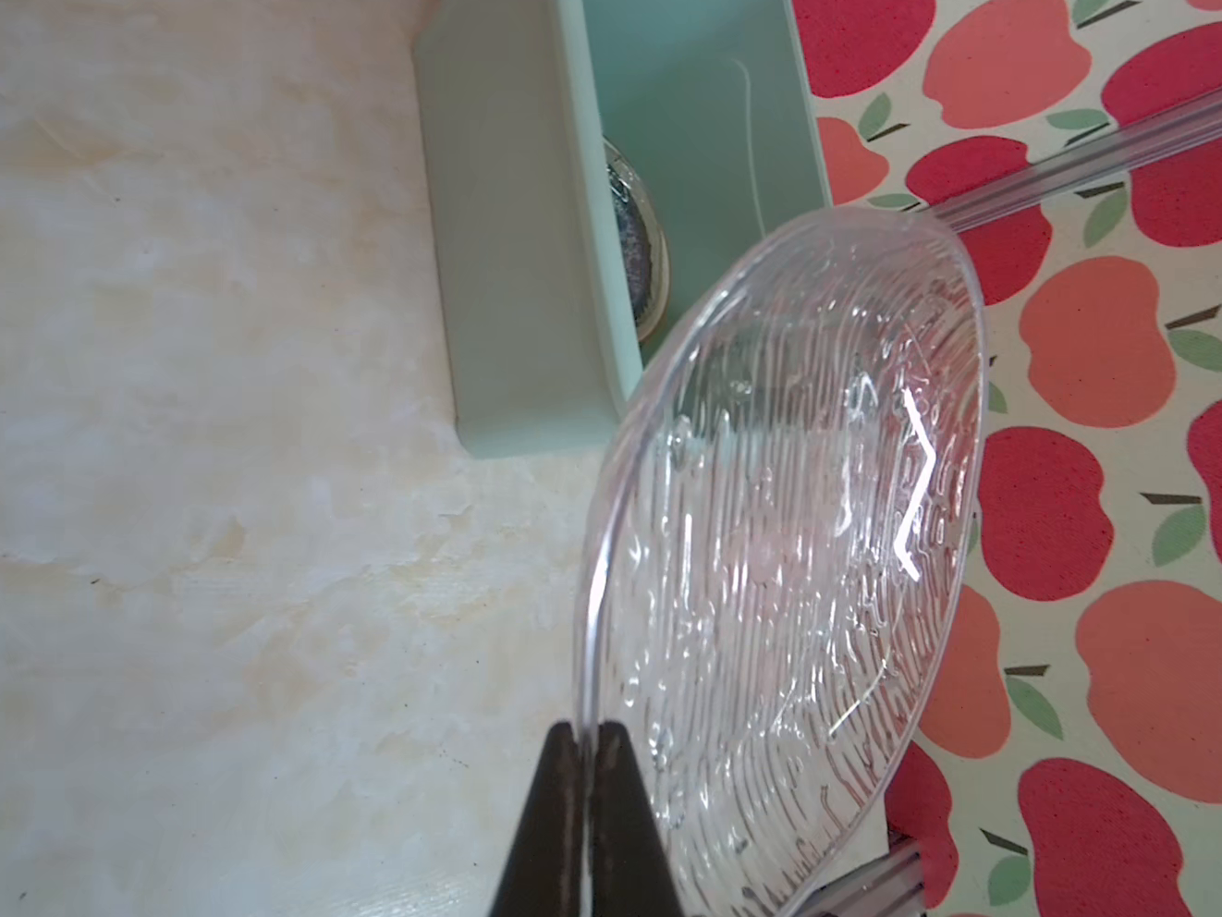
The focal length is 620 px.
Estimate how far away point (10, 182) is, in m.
0.299
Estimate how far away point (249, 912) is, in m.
0.307
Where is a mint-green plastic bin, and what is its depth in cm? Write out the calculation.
Position in the image: (612, 21)
Opposite edges: (427, 165), (811, 119)
Size in pixels = sqrt((811 - 427)**2 + (165 - 119)**2) = 387 px
True size ~ 29.0 cm
Distance = focal length * true size / size in pixels = 620 * 29.0 / 387 = 46.5 cm
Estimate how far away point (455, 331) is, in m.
0.433
